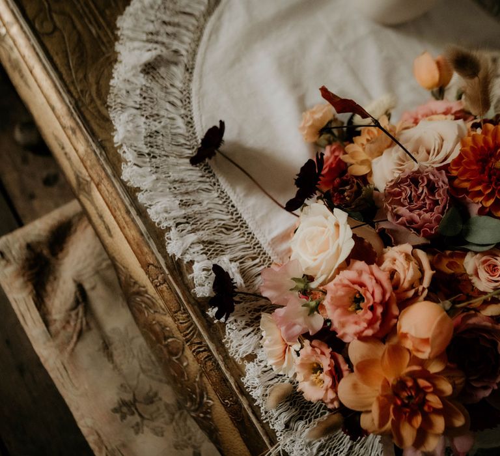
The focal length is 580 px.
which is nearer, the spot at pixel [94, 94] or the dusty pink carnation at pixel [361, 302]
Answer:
The dusty pink carnation at pixel [361, 302].
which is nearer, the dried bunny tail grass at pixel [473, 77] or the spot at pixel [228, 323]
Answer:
The dried bunny tail grass at pixel [473, 77].
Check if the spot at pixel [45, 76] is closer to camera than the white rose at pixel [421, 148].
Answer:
No.
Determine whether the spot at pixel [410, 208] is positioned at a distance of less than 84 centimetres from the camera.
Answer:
Yes.
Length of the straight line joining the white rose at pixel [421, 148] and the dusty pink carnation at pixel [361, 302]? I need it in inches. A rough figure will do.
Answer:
6 inches.
